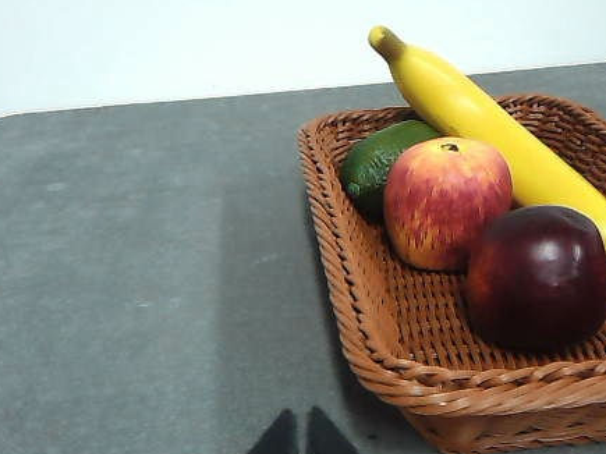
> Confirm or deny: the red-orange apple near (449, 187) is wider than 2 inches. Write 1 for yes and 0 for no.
1
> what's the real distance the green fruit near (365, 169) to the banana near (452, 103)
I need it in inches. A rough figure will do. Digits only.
3
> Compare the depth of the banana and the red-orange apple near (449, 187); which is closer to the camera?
red-orange apple
